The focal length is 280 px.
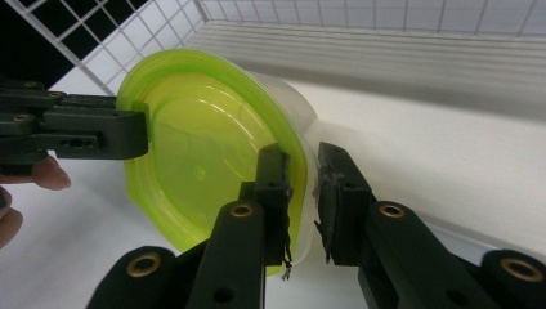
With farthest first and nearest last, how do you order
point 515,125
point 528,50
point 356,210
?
point 528,50, point 515,125, point 356,210

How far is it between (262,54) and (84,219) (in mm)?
224

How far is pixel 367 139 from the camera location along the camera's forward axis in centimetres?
18.9

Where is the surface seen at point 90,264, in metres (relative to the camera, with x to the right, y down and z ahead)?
(-0.142, 0.086, 0.216)

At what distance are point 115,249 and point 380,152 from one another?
0.210 metres

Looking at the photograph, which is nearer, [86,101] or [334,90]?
[86,101]

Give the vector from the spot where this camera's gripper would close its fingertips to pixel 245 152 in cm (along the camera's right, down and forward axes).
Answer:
(-2.0, -0.7, 0.7)

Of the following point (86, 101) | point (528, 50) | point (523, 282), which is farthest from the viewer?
point (528, 50)

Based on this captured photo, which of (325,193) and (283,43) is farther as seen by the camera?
(283,43)

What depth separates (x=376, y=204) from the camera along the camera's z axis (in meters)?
0.075

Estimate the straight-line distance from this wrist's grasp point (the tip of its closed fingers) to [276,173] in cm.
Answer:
2.9

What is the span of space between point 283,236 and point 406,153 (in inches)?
5.09

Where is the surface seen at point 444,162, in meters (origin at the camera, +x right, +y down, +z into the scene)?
(0.102, 0.005, 0.165)

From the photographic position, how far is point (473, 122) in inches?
6.80

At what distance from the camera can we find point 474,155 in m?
0.161

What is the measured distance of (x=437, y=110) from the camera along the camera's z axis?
7.31 inches

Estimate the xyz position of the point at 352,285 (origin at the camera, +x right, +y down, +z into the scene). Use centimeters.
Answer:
(4.5, 7.3, 15.6)

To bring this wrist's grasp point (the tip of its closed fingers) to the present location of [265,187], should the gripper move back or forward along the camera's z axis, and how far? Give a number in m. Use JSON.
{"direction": "back", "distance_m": 0.036}

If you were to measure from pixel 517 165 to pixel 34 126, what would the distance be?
0.229 meters

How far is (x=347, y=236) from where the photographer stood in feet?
0.259

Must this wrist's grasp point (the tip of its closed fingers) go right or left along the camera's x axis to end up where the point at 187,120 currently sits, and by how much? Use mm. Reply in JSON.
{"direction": "left", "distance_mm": 49}

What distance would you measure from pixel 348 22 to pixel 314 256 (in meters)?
0.218

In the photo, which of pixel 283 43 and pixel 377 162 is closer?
pixel 377 162

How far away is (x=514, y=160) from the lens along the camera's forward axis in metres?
0.153

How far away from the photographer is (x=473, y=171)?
15.7cm

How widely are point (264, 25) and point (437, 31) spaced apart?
0.171m

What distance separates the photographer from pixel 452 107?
183mm
